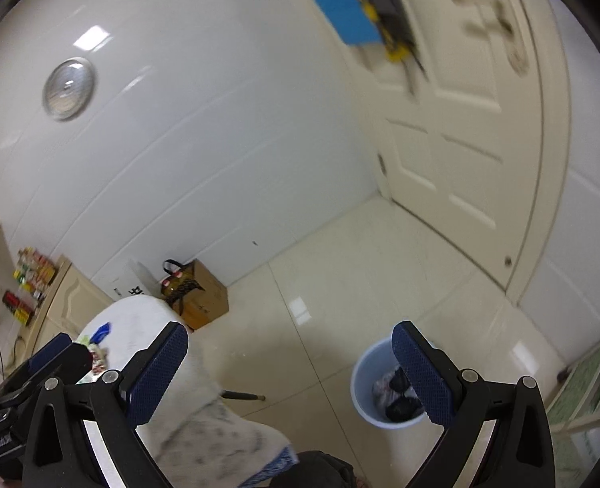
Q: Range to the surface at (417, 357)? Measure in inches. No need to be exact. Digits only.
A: 3
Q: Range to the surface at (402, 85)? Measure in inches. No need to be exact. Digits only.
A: 26
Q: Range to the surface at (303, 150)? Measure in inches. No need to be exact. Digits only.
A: 45
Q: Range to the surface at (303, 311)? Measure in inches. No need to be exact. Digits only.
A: 42
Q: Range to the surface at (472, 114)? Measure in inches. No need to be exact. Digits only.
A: 19
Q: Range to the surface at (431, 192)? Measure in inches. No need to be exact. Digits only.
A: 37
